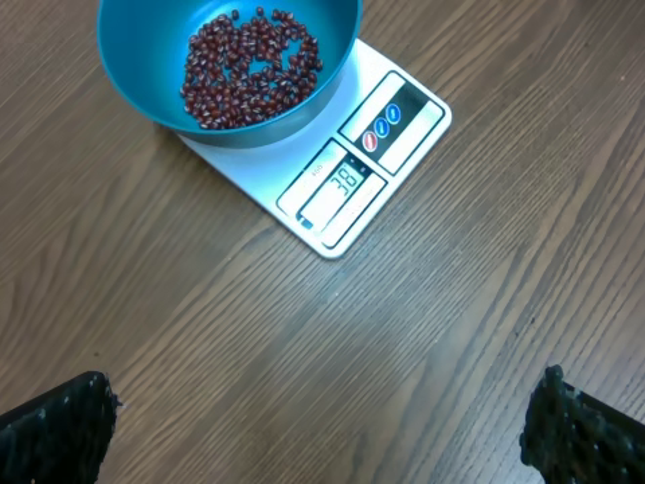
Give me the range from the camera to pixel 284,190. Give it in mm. 327 millimeters
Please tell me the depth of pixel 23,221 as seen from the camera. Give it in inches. 14.3 inches
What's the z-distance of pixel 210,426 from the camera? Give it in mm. 317 millimeters
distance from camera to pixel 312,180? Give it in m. 0.327 meters
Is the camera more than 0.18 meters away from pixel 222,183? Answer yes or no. Yes
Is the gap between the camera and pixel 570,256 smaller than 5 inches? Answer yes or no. No
